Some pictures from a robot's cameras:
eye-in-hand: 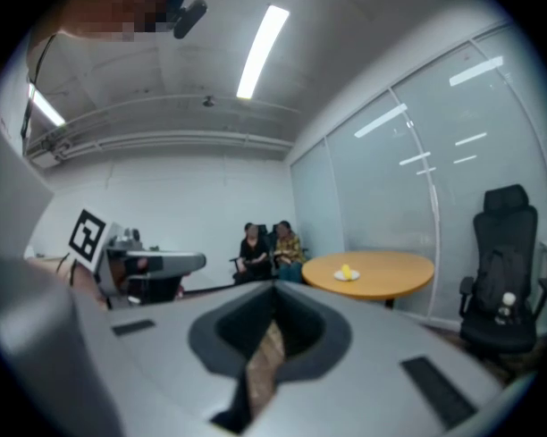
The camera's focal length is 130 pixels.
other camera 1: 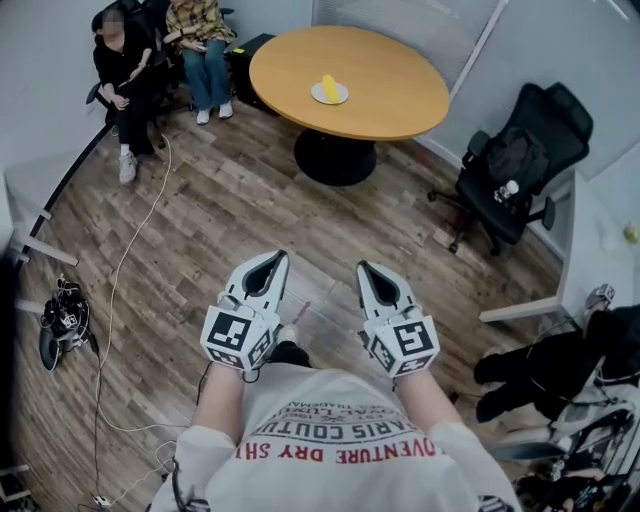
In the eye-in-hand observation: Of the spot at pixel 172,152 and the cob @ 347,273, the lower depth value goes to the cob @ 347,273.
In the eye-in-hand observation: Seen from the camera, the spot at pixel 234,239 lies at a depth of 2.5 meters.
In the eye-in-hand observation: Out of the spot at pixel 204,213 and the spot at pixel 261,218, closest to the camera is the spot at pixel 204,213.
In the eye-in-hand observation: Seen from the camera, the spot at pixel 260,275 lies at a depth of 1.8 meters.
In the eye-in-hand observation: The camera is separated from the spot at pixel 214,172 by 2.5 meters.
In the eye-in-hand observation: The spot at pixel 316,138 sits 2.0 meters from the camera.
